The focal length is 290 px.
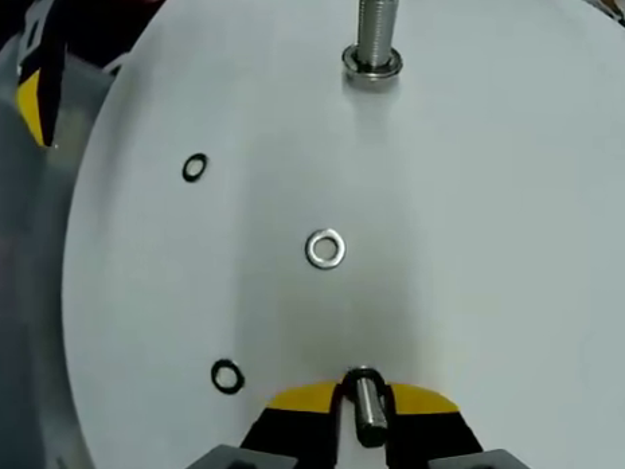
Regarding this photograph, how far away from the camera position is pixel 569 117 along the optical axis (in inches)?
5.56

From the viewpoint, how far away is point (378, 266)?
132 millimetres

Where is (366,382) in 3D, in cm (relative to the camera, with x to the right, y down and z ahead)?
(2.3, 6.6, 11.4)

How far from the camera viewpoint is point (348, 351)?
124mm

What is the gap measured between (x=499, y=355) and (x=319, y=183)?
130mm

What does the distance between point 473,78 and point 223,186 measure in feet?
0.594

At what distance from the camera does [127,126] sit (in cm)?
18.4

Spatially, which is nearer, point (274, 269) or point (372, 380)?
point (372, 380)

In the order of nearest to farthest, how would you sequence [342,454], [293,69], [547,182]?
1. [342,454]
2. [547,182]
3. [293,69]

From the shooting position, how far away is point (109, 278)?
0.497ft

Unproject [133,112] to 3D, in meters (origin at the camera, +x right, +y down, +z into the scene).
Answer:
(-0.152, -0.104, 0.188)

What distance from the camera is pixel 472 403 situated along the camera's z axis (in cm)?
10.8

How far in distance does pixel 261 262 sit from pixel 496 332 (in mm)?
125

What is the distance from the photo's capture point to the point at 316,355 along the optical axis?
0.411 ft

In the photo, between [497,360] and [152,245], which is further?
[152,245]

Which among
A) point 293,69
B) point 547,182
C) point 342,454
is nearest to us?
point 342,454

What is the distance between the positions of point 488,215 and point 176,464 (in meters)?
0.235

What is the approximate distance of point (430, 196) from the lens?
13.8cm

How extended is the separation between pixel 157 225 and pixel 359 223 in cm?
11.8

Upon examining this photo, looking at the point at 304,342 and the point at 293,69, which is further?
the point at 293,69

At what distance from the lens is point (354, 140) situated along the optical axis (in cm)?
15.1

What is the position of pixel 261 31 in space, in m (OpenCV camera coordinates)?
(-0.049, -0.170, 0.192)

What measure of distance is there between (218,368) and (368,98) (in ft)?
0.572
